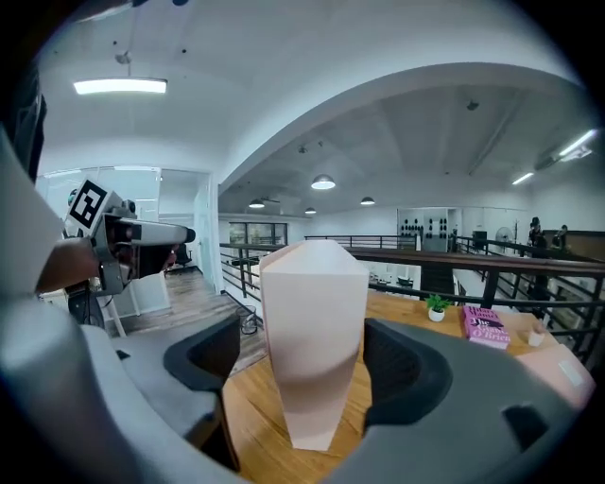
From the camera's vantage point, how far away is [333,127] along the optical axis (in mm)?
2584

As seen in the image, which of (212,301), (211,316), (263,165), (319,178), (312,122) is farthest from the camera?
(263,165)

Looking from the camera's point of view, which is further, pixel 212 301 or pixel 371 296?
pixel 212 301

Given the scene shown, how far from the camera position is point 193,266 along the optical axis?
4.495 m

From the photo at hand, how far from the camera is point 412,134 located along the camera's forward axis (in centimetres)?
243.4

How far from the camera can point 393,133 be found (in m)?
2.570

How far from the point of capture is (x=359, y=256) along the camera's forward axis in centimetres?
88.7

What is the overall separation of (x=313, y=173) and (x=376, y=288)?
5021 mm

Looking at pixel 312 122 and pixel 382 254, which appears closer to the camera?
pixel 382 254

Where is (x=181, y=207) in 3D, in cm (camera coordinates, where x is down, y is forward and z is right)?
(-140.4, 396.3, -414.4)

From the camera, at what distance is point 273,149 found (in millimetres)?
1520

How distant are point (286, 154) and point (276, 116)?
263.7cm

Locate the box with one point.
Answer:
(311,311)

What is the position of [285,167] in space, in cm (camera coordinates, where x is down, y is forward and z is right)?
(-265.7, 433.8, -51.6)

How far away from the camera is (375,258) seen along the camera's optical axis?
0.819 m

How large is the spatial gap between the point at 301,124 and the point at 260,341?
2.267 metres

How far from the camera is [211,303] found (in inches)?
84.65

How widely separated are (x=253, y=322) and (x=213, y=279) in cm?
146.7
